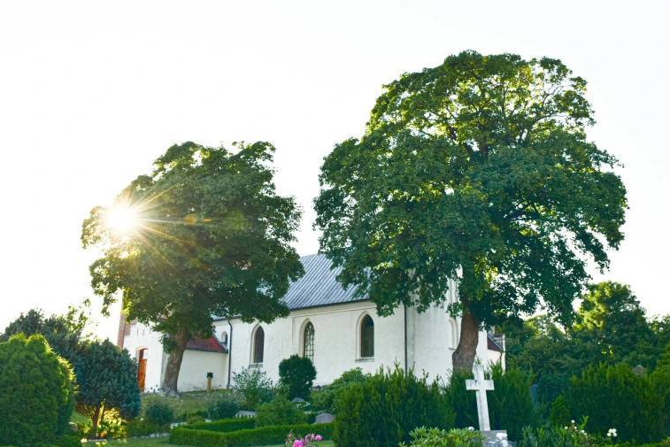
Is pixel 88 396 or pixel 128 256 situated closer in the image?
pixel 88 396

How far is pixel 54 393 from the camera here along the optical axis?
11.6 metres

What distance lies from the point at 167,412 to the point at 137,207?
38.4 ft

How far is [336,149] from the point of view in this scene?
2637cm

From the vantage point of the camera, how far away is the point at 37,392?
11350mm

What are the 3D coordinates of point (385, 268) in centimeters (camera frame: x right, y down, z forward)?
(206, 185, 2412)

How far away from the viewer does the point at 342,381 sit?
21.2 m

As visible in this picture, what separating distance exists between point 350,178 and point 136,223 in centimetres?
973

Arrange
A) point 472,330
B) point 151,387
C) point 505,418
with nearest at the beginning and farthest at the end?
point 505,418
point 472,330
point 151,387

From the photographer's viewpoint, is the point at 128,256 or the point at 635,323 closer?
the point at 128,256

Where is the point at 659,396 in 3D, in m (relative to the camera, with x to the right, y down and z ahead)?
(8.12, 4.33, 14.70)

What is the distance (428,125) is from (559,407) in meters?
12.6

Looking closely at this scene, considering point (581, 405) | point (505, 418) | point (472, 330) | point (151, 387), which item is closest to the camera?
point (505, 418)

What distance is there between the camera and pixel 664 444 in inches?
514

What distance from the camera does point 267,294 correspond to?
1145 inches

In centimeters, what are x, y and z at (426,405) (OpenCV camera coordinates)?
(155, 311, 1005)

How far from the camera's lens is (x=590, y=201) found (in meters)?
21.3

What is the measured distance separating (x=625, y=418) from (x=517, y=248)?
9857mm

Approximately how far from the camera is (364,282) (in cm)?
2417

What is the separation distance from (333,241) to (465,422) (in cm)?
1333

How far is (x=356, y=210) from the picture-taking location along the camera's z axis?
23479mm

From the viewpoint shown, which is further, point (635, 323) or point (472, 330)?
point (635, 323)

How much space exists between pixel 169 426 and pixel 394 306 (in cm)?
1019
